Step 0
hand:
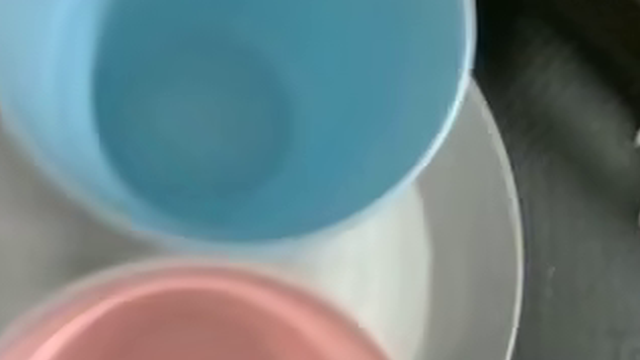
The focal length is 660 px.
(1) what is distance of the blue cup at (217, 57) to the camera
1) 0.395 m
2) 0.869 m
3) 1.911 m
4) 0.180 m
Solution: 4
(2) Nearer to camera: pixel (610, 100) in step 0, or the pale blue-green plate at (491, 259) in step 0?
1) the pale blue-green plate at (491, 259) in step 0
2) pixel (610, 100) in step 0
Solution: 1
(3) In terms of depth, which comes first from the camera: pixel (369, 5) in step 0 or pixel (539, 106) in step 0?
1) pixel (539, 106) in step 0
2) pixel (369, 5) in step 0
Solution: 2
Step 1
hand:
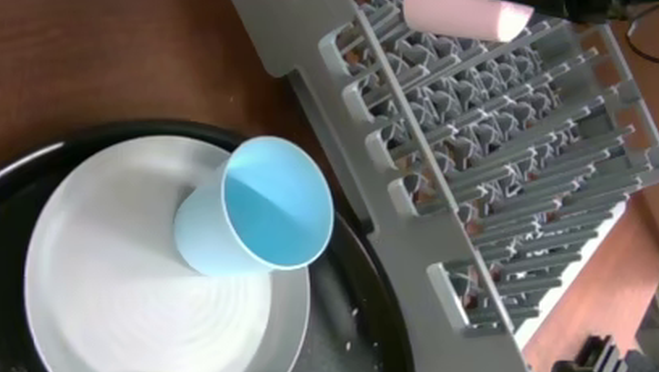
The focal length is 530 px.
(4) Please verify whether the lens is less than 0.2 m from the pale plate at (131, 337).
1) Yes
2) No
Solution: 2
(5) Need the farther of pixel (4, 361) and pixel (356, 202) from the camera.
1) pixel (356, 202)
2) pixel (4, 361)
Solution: 1
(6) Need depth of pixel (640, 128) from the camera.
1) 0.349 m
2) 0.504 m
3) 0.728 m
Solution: 3
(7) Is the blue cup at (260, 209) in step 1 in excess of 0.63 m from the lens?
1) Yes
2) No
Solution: 2
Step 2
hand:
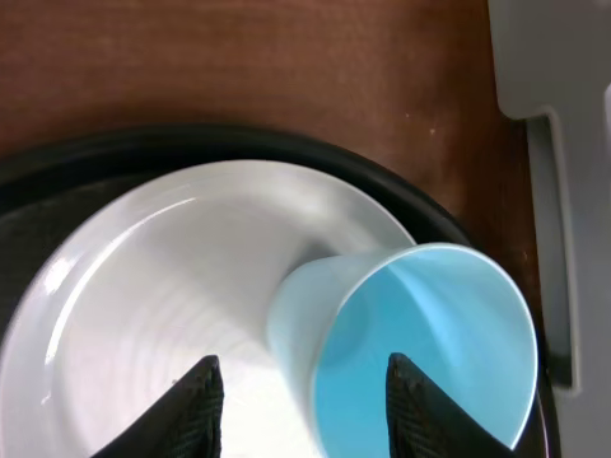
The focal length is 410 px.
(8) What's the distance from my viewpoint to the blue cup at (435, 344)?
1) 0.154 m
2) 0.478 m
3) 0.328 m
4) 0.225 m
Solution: 1
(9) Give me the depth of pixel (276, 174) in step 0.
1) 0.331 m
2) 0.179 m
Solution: 2
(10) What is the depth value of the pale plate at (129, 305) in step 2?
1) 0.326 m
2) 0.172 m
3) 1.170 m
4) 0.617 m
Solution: 2
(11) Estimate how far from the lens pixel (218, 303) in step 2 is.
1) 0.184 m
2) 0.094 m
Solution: 1
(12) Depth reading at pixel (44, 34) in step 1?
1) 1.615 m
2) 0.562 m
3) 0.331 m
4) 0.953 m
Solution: 3
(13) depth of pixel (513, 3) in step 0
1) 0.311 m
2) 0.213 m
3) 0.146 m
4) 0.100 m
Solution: 2
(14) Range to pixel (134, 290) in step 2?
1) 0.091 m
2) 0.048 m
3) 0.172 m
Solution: 3
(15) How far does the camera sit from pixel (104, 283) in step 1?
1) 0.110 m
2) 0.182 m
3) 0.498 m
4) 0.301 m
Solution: 4
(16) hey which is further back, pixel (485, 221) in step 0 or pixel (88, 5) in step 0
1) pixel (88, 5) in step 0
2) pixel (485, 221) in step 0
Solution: 2
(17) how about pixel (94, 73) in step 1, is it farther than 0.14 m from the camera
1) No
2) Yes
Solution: 2
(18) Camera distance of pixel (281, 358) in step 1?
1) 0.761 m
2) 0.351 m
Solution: 2
